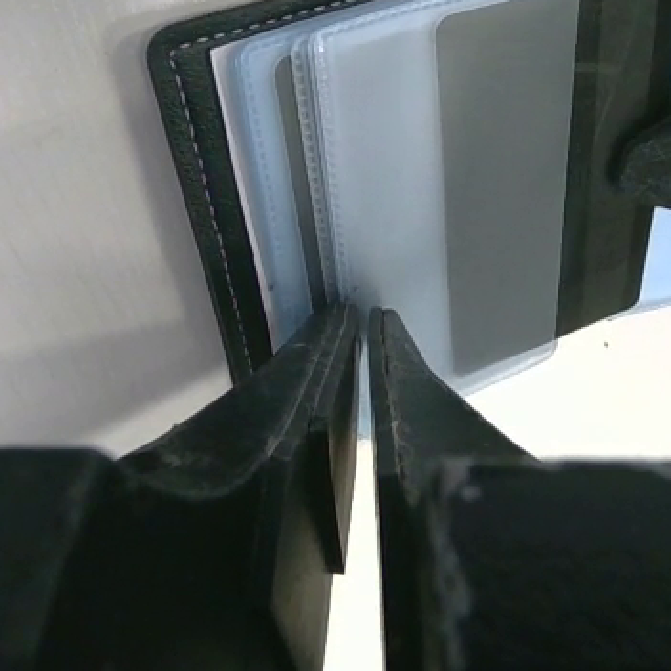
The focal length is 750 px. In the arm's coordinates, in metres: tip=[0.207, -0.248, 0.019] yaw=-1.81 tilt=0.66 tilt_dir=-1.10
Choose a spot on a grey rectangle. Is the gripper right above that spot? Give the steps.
Grey rectangle: pixel (503, 54)
Where the gripper would land: (359, 316)
Offset right in the picture ≈ 0.030 m
Offset up in the picture ≈ 0.050 m
Picture right, in the arm's axes = (cos(yaw), sin(yaw)) = (cos(-1.81), sin(-1.81)) = (-0.237, -0.972)
Picture up, in the arm's axes = (-sin(yaw), cos(yaw)) = (0.972, -0.237)
Move = offset right × picture right + offset up × picture up = 0.030 × (-0.237, -0.972) + 0.050 × (0.972, -0.237) = (0.041, -0.041) m
New position = tip + move = (0.207, -0.248) + (0.041, -0.041) = (0.248, -0.289) m
Length of the move = √(0.041² + (-0.041)²) = 0.058 m
Lined up (within 0.02 m)? 0.058 ≥ 0.02, so no
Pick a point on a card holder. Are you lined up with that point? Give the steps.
Card holder: pixel (180, 50)
Where the gripper would land: (359, 316)
Offset right in the picture ≈ -0.028 m
Offset up in the picture ≈ 0.055 m
Picture right, in the arm's axes = (cos(yaw), sin(yaw)) = (cos(-1.81), sin(-1.81)) = (-0.237, -0.972)
Picture up, in the arm's axes = (-sin(yaw), cos(yaw)) = (0.972, -0.237)
Move = offset right × picture right + offset up × picture up = -0.028 × (-0.237, -0.972) + 0.055 × (0.972, -0.237) = (0.060, 0.014) m
New position = tip + move = (0.207, -0.248) + (0.060, 0.014) = (0.267, -0.234) m
Length of the move = √(0.060² + 0.014²) = 0.062 m
Lined up (within 0.02 m)? 0.062 ≥ 0.02, so no
